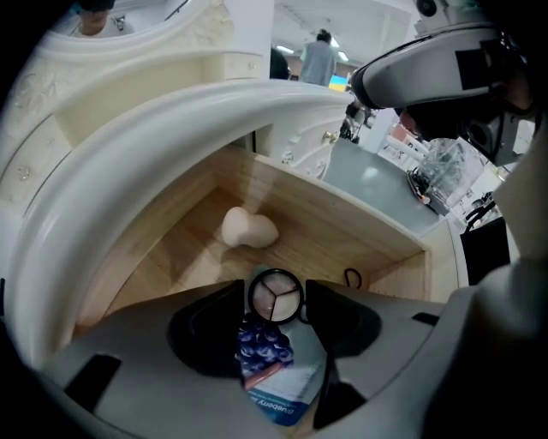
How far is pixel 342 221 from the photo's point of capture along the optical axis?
0.108 meters

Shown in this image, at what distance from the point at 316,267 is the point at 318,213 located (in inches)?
2.54

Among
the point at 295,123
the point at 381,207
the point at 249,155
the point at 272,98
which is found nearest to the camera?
the point at 272,98

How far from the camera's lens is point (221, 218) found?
0.545 feet

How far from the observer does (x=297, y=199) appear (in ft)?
0.391

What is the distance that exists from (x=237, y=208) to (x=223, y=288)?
0.098 m

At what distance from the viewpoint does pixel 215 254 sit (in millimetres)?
144

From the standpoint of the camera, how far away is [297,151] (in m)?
0.184

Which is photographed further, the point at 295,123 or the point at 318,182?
the point at 295,123

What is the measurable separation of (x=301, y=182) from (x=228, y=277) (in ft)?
0.411

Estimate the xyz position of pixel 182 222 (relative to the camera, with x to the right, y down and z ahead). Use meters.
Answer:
(-0.128, 0.007, 0.157)

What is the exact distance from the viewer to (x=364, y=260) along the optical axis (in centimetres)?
12.1

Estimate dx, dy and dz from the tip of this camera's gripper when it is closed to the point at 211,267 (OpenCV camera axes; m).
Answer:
(-0.082, 0.005, 0.026)

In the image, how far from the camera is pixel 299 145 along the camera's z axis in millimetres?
178

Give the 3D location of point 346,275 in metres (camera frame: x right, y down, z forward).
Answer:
(0.083, 0.068, 0.133)

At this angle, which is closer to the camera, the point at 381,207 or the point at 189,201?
the point at 189,201

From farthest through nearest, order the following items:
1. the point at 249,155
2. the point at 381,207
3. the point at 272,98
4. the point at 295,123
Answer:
1. the point at 381,207
2. the point at 295,123
3. the point at 249,155
4. the point at 272,98

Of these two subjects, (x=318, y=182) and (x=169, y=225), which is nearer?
(x=318, y=182)

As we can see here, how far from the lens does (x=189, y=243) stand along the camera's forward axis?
0.146m

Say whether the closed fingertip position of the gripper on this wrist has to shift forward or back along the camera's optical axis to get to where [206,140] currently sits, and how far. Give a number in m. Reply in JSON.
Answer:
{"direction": "back", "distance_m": 0.053}

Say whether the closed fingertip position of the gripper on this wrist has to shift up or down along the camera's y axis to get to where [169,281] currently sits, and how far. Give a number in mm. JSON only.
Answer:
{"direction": "down", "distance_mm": 23}

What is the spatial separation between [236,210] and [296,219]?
0.231 feet

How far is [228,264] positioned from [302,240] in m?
0.091

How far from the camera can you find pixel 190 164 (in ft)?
0.186

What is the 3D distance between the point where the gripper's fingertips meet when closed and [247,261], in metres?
0.050

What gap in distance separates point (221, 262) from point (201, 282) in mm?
33

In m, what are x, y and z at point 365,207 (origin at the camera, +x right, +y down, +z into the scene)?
(0.071, -0.008, 0.090)
